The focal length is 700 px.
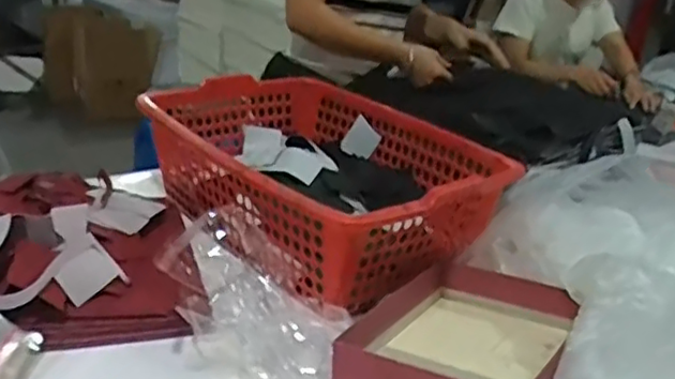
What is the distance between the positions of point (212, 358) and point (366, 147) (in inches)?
22.74

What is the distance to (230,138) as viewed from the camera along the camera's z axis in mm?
1335

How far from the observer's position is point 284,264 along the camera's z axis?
952mm

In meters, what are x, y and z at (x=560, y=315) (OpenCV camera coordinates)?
(0.295, 0.166, 0.925)

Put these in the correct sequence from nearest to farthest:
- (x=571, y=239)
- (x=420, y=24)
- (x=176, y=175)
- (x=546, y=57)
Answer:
(x=571, y=239) → (x=176, y=175) → (x=420, y=24) → (x=546, y=57)

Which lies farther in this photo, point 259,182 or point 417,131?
point 417,131

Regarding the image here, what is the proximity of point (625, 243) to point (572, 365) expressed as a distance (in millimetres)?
311

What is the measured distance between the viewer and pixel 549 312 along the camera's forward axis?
0.934 m

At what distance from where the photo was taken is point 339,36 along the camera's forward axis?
5.024ft

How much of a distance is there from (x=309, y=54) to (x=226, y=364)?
2.692 ft

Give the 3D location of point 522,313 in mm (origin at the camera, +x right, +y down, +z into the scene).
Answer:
(248, 166, 941)

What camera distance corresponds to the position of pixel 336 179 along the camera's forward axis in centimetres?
119.5

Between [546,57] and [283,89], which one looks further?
[546,57]

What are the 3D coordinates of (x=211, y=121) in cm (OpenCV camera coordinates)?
(-23.6, -12.8, 131.6)

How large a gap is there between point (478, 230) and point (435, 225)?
0.587 ft

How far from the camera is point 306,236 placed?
2.905ft

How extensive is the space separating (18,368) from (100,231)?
22.4 cm

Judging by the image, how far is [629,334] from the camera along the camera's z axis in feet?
2.419

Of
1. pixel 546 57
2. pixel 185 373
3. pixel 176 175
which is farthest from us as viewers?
pixel 546 57

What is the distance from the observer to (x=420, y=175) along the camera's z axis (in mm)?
1215

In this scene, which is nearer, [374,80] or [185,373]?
[185,373]

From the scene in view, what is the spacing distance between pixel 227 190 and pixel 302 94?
16.74 inches

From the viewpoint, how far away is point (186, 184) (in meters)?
1.111
